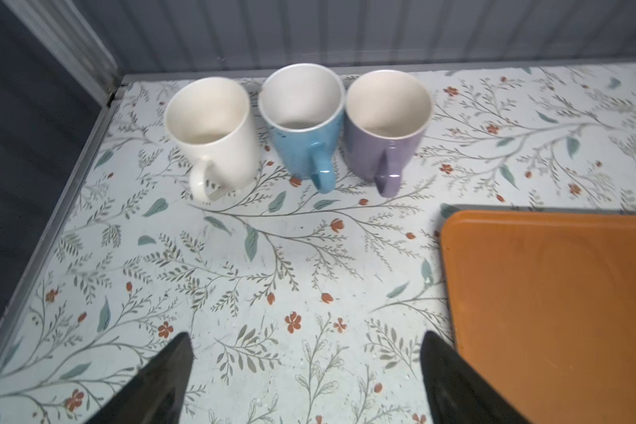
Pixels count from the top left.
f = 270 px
(1) Along the approach vector, what's the offset from the TCP to the purple mug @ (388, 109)? No need to be exact. Say it as you would aloud.
Solution: ten inches
(2) camera view, up or down, to get the fingers pointed at the purple mug
Solution: up
(3) Tell me the sideways offset of the purple mug relative to the end effector. No need to be exact. Say it as you would aloud.
Solution: right: four inches
